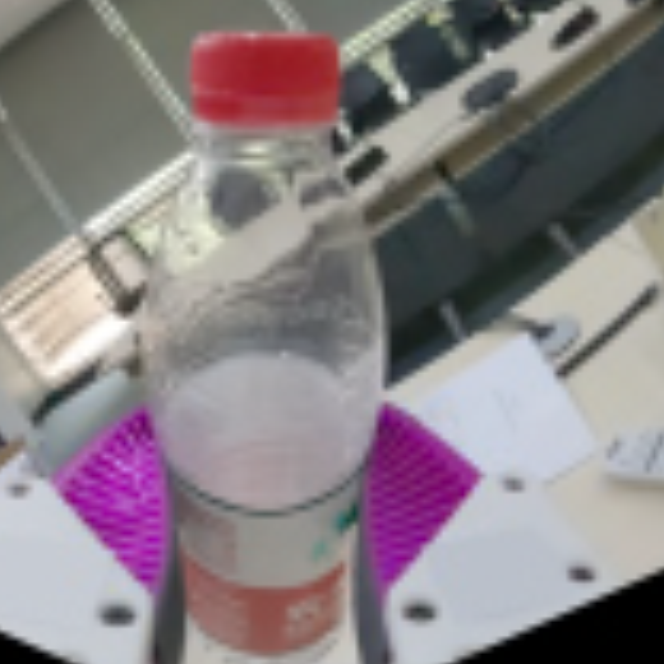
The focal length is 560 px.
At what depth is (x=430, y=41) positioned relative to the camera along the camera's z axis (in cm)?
440.0

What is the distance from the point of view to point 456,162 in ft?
5.158

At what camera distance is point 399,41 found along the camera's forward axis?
435.1 centimetres

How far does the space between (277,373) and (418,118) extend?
2.157 meters

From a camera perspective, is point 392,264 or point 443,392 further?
point 392,264

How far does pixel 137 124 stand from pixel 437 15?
3028 millimetres

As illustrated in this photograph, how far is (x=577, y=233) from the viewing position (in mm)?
1790

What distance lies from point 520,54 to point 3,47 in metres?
4.586

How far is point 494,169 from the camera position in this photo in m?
1.729

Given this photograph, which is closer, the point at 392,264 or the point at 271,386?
the point at 271,386

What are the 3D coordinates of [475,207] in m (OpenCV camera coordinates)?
(0.505, -0.410, 1.865)

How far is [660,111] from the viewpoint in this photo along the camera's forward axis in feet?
5.423

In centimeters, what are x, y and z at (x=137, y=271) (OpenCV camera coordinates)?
(-176.4, -50.6, 485.4)

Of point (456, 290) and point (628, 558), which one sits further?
point (456, 290)

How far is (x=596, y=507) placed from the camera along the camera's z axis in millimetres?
395

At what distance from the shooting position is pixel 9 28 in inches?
145.41

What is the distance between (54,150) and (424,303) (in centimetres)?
398.0

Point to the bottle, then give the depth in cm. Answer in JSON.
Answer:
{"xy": [264, 367], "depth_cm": 9.5}
